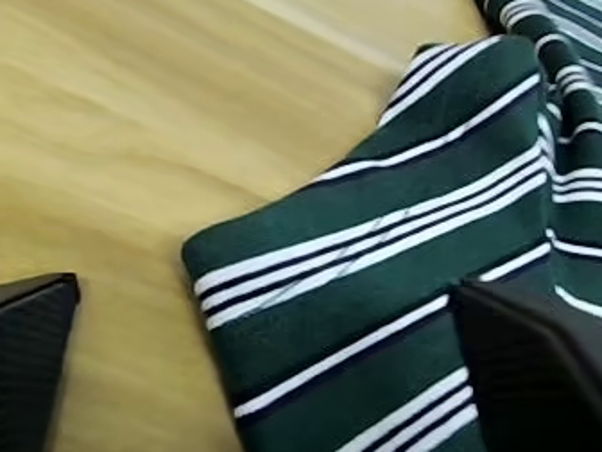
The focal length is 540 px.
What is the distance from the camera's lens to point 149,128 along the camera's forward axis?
0.12 metres

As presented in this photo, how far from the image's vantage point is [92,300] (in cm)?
9.4

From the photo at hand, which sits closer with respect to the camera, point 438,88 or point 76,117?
point 76,117

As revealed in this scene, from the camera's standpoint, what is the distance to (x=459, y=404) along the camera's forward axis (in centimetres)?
11.3

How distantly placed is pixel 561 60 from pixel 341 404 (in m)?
0.15

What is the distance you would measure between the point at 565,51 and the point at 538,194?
0.07 metres

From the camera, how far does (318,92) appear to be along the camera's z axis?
5.92 inches

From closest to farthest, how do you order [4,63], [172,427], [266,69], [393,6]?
[172,427] < [4,63] < [266,69] < [393,6]

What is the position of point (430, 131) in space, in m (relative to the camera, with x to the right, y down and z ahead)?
(0.035, -0.026, 0.155)

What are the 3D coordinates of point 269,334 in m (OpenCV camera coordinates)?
(-0.006, 0.021, 0.105)

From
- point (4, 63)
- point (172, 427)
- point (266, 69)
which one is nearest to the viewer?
point (172, 427)

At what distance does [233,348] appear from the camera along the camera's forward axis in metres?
0.10

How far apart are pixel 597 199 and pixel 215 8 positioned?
121 millimetres

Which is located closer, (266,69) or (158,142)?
(158,142)

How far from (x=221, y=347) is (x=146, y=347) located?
0.01 m

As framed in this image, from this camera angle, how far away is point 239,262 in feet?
0.36

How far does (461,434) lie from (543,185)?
0.08 metres

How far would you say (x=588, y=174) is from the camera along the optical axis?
17.0 cm

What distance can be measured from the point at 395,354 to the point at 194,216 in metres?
0.05

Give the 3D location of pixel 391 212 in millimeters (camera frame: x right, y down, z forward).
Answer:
(22, -3, 135)

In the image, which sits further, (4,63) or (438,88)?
(438,88)

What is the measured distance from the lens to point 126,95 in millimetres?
121

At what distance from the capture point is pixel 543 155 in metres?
0.16
